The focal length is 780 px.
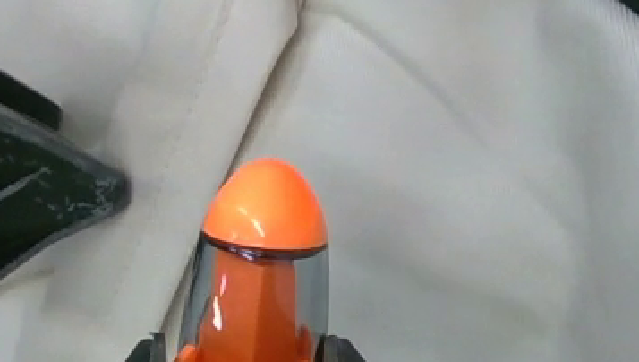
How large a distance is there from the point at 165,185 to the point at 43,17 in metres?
0.083

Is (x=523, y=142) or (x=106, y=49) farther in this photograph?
(x=106, y=49)

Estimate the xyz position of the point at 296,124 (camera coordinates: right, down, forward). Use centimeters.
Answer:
(-0.8, -1.7, 23.3)

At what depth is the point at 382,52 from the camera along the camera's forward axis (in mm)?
224

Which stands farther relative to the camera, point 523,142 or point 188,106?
point 188,106

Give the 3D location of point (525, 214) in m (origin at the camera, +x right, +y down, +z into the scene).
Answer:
(0.051, 0.008, 0.200)

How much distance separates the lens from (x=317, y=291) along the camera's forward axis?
0.471ft

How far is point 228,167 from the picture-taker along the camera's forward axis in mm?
242

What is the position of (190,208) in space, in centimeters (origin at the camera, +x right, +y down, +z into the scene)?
(-4.2, 0.9, 25.0)

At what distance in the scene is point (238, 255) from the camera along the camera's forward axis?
0.451 ft

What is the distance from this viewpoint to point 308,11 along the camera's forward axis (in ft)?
0.779

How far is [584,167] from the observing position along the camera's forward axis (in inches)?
7.52

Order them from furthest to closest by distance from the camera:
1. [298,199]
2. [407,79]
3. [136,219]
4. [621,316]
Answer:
[136,219] > [407,79] > [621,316] > [298,199]

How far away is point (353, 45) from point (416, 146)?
0.118 feet

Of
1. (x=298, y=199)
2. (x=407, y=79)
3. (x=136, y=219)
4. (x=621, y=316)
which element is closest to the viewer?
(x=298, y=199)

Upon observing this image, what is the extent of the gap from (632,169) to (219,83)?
0.121m

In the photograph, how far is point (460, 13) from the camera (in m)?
0.216

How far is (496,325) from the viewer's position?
0.202 metres

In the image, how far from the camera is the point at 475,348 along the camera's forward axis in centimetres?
20.4

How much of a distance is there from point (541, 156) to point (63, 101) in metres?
0.158

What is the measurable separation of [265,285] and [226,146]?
0.357 feet

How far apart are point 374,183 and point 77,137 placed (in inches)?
4.08

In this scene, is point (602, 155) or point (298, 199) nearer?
point (298, 199)
